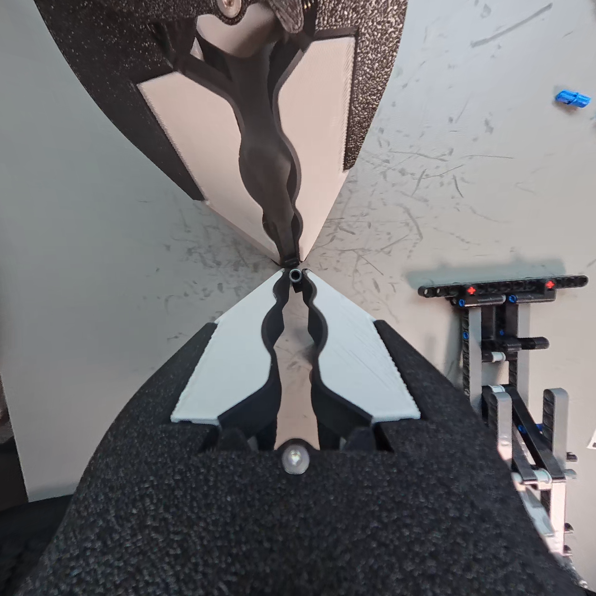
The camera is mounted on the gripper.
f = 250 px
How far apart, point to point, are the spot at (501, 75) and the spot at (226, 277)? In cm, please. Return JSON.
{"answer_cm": 19.9}
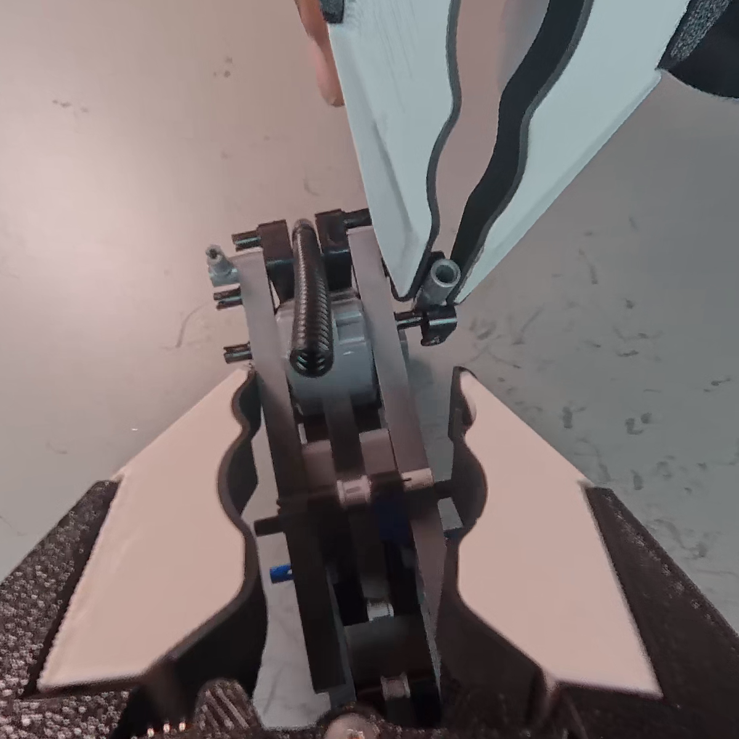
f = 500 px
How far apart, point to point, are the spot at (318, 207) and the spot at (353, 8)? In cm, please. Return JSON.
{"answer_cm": 11.7}
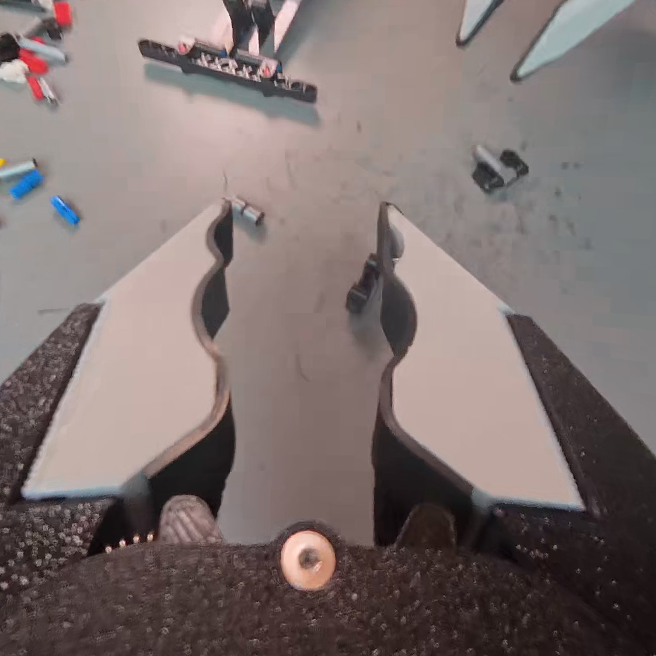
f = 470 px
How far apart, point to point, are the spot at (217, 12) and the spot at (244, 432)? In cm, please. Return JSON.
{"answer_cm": 24.6}
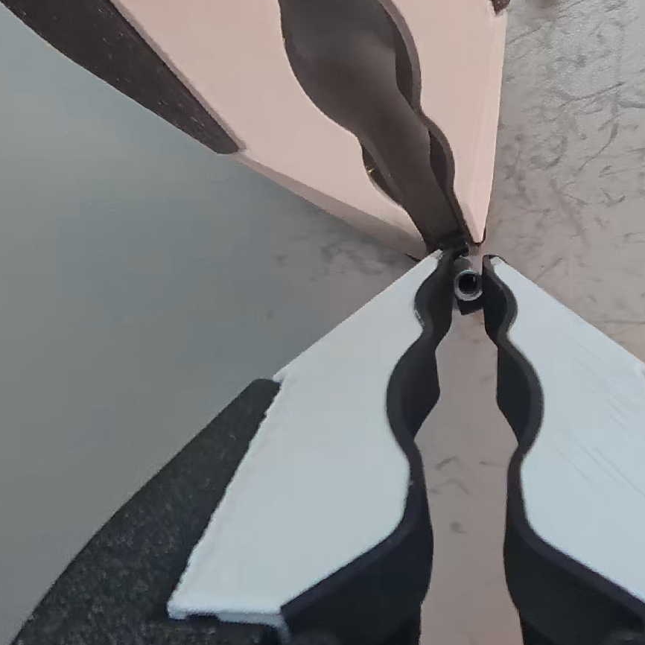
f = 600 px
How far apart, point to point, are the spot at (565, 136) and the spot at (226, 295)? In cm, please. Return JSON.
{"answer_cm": 11.1}
